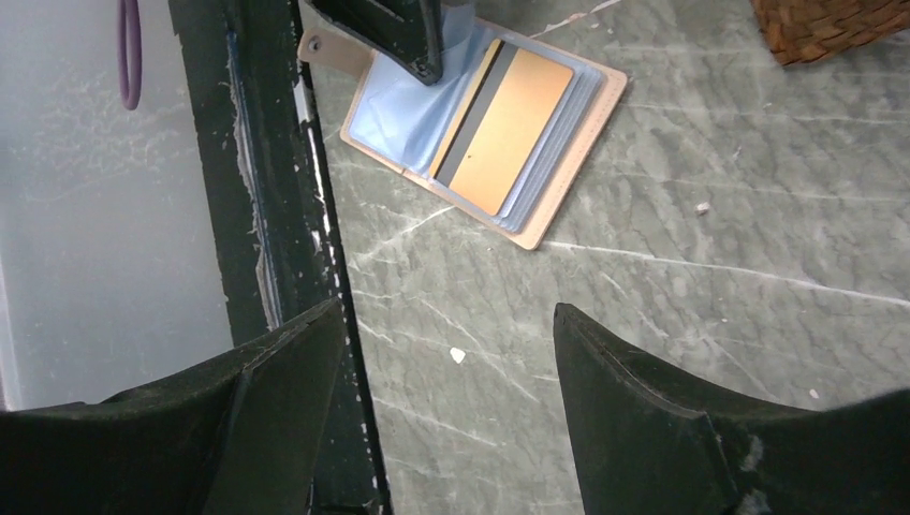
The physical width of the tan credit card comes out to 51 mm.
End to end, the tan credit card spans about 89 mm.
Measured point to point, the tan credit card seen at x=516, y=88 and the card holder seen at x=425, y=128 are 61 mm apart.
